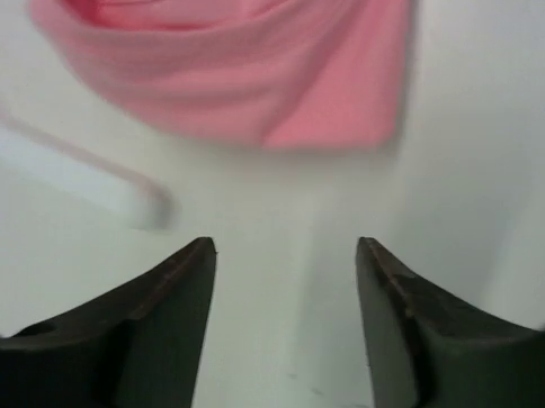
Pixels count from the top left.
| distance from camera to point <273, 111> | 23.2 cm |
| distance from camera to point <101, 280> | 36.1 cm |
| distance from camera to point <5, 333> | 41.4 cm |
